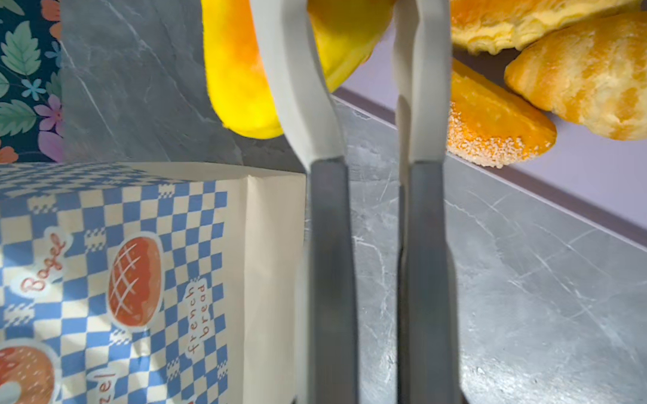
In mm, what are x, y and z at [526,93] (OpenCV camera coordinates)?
(133, -66, 242)

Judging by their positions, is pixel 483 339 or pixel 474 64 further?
pixel 483 339

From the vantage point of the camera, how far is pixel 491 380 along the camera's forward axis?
32.0cm

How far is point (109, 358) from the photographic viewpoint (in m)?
0.276

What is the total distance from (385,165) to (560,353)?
196 mm

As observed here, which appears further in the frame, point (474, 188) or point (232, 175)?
point (232, 175)

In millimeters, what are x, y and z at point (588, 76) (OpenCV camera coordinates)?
(152, -68, 208)

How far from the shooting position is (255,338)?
382 millimetres

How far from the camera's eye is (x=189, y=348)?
31.7 cm

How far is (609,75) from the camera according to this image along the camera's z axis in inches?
7.91

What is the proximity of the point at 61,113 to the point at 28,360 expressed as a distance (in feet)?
2.048

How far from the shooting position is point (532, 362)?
29.9 cm

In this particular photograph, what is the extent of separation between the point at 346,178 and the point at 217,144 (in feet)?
1.401

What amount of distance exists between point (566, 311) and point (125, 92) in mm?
579

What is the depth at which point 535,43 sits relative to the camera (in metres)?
0.237

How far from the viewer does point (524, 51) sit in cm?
24.2

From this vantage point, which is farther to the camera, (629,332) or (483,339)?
(483,339)

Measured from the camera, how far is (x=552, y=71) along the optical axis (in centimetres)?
22.2

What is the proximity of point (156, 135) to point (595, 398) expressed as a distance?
1.753 ft

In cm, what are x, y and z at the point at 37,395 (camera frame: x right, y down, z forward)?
(-15.5, 9.9, 25.3)

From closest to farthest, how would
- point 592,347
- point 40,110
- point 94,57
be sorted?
1. point 592,347
2. point 94,57
3. point 40,110

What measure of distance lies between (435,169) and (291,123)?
29 mm

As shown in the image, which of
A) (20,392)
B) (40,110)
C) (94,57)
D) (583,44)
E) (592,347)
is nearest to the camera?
(583,44)
